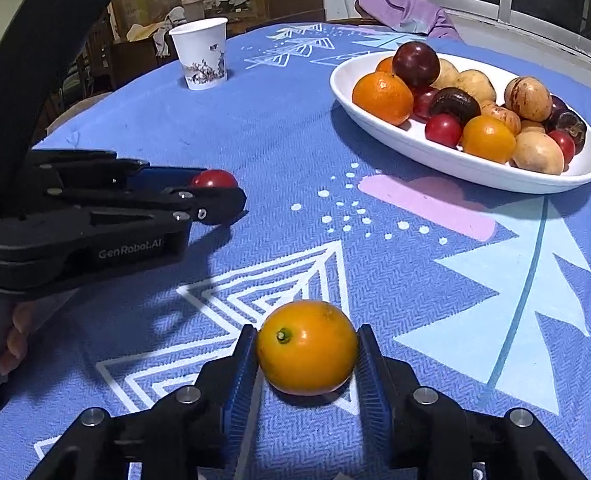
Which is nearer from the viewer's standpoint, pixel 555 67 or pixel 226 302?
pixel 226 302

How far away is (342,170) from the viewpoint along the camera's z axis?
0.22m

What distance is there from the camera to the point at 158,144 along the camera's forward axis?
27.9cm

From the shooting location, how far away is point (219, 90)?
0.36 metres

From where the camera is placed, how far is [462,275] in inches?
6.12

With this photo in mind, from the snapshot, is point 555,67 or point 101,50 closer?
point 555,67

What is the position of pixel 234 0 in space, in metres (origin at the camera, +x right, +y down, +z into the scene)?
(-0.318, -1.210, 1.314)

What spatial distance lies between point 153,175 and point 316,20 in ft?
4.78

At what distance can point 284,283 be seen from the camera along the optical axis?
0.537 feet

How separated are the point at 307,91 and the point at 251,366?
30.1cm

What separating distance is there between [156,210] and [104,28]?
6.399ft

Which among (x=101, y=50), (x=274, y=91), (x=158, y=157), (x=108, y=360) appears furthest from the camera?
(x=101, y=50)

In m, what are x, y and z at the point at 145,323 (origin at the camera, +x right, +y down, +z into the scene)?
(-0.077, 0.042, 0.152)

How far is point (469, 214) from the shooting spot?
18.4 cm

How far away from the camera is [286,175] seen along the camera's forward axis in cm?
22.3

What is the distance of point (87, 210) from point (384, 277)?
5.33 inches

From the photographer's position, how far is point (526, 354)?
0.12 m

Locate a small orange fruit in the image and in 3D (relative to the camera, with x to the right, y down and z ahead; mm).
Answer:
(307, 347), at (4, 35, 103)
